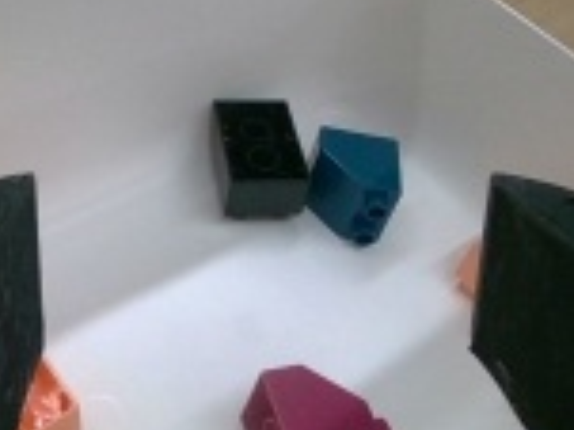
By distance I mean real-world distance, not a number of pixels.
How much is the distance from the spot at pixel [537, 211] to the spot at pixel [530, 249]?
0.004 m
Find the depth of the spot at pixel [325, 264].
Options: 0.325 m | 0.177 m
0.325 m
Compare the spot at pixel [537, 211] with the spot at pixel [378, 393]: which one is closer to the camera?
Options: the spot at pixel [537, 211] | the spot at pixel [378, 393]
the spot at pixel [537, 211]
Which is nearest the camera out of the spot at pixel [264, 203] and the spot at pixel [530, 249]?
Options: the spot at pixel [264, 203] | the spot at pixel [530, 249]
the spot at pixel [530, 249]
